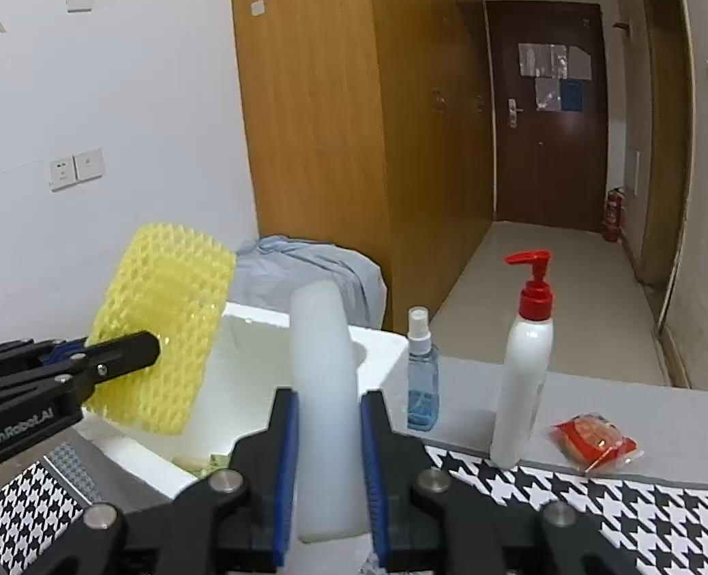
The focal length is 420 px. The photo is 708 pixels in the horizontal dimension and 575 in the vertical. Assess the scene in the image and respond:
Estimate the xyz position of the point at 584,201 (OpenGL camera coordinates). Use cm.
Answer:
(206.4, 76.5, -326.7)

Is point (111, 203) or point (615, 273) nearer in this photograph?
point (111, 203)

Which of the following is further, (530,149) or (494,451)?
(530,149)

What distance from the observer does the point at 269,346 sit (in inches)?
12.51

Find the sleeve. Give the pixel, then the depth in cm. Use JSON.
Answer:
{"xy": [159, 333], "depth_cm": 20.2}

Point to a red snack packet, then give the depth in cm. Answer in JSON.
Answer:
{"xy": [594, 440], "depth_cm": 33.2}

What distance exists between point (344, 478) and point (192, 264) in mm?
158

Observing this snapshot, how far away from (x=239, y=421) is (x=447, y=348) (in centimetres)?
163.9

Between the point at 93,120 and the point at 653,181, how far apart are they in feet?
9.326

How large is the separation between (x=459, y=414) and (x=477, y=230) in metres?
2.767

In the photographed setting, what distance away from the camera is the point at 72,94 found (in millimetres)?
884

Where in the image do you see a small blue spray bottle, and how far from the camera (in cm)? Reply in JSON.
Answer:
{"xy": [421, 375], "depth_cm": 39.9}

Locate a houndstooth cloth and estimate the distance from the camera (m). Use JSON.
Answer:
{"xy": [635, 505], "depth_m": 0.275}

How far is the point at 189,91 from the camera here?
1.267 meters

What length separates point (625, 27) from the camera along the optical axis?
223.6 centimetres

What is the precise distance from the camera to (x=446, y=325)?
6.847 ft

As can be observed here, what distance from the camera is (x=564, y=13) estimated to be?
8.744ft

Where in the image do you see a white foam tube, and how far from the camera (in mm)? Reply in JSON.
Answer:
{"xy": [323, 403], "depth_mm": 121}

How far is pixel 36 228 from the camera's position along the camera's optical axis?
870 millimetres

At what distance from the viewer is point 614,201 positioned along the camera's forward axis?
3.000 m

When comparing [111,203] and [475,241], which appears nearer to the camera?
[111,203]

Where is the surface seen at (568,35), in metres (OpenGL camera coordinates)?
(1.860, 2.132, -2.742)
